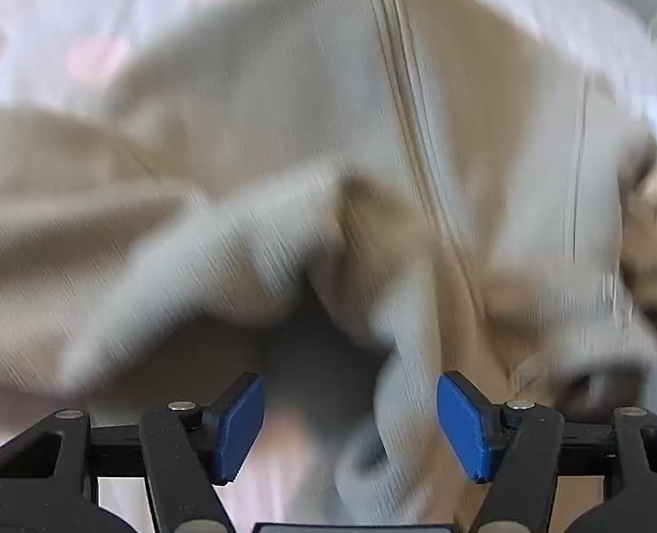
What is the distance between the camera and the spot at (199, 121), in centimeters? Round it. 35 cm
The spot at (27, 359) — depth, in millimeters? 211 mm
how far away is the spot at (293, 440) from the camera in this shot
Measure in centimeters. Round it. 28 cm
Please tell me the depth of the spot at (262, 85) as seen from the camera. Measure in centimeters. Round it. 35 cm
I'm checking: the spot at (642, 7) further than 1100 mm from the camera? yes
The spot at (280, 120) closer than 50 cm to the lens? yes
